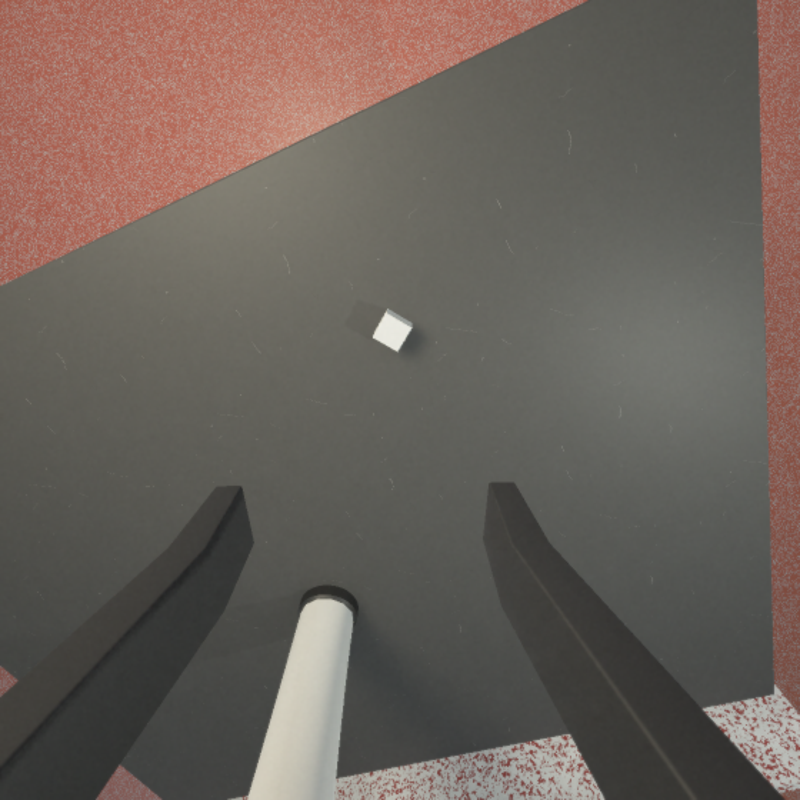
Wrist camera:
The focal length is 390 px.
Query: What left-right and up-down translation of the end effector aligns it with the point at <663, 95>, leaving depth alone? Answer in centimeters. Round it.
Result: 25 centimetres right, 19 centimetres up
Query: Which way must you shift to be aligned with the point at <453, 380>: left or right?
Result: right
Query: Looking at the image, does the point at <323, 369> sit to the right of the end effector?
Result: nope
Query: distance from fingertips to the block at <392, 330>? Answer in centimeters. Round it.
Result: 30 centimetres
Query: remaining fingertip advance to the point at <663, 95>? Answer in centimeters. Round it.
Result: 32 centimetres
